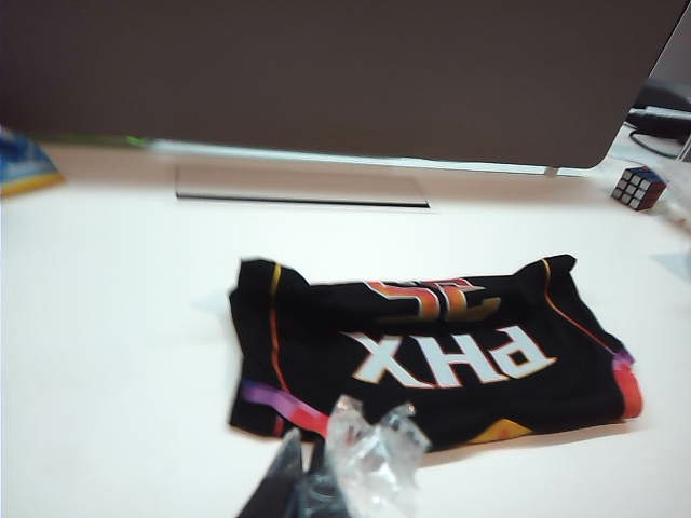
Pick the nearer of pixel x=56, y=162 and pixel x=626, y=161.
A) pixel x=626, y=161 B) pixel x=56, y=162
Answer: B)
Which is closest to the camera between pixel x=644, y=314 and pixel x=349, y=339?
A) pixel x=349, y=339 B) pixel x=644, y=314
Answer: A)
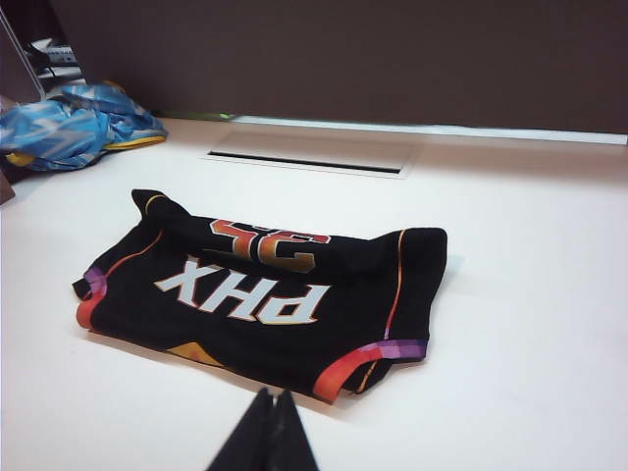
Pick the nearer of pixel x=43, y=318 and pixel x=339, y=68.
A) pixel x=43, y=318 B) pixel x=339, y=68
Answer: A)
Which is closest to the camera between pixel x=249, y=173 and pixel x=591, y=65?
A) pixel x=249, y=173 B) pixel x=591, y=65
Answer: B)
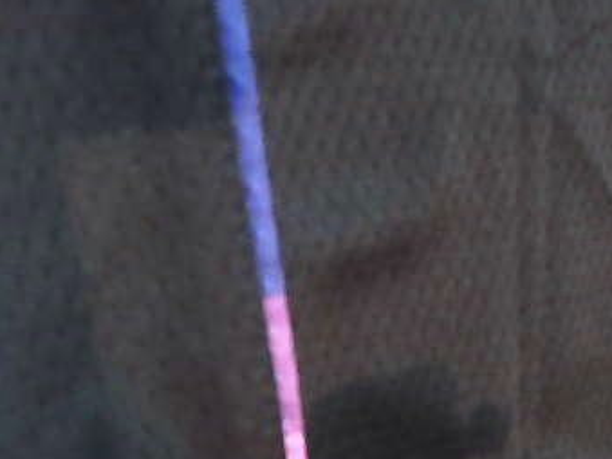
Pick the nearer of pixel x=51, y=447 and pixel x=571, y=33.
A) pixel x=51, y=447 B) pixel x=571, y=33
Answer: A)
